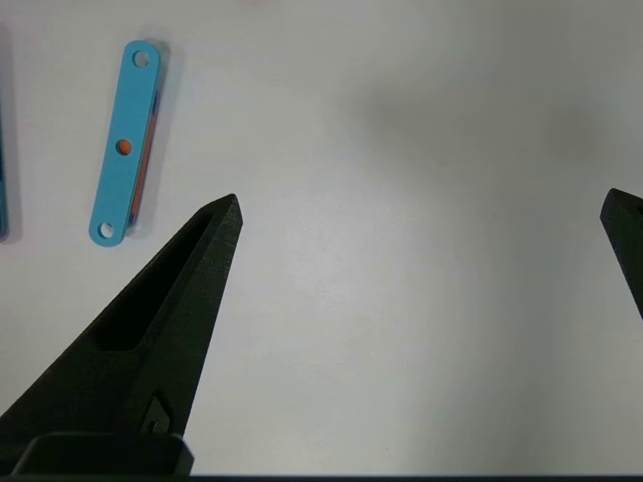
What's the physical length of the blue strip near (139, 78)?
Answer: 118 mm
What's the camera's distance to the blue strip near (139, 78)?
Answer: 260 mm
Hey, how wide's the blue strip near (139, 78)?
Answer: 21 mm
